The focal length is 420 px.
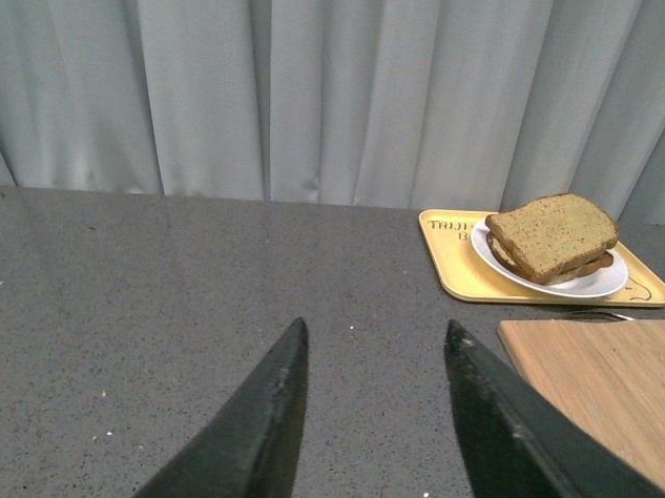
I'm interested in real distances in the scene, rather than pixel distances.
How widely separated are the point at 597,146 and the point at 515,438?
774 mm

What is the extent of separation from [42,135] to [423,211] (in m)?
0.64

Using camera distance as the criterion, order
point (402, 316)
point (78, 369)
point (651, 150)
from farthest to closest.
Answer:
point (651, 150) → point (402, 316) → point (78, 369)

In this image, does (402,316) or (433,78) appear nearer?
(402,316)

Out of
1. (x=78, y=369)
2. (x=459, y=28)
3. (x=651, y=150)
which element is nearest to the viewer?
(x=78, y=369)

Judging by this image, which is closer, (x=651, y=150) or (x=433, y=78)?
(x=433, y=78)

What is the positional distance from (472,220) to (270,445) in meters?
0.69

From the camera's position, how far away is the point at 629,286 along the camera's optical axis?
0.57 meters

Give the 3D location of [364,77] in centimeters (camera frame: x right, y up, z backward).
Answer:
(4.7, 25.4, -62.3)

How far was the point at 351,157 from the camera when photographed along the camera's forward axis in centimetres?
69.2

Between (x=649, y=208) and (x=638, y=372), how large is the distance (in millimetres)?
461

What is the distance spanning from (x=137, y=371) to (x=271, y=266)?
22.2 centimetres

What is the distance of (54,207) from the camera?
681 millimetres

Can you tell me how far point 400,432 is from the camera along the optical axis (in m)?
0.35

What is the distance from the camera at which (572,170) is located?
0.68m

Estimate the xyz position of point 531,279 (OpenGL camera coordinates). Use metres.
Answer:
(0.250, -0.039, -0.524)

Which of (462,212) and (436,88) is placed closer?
(436,88)

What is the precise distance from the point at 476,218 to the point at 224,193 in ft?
1.43

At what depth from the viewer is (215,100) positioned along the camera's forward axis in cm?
63.9

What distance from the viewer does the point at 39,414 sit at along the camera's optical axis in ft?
1.16

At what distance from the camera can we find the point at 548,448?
0.06m

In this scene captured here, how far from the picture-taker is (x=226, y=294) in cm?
51.1

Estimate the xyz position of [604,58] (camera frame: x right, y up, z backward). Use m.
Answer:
(0.385, 0.270, -0.592)
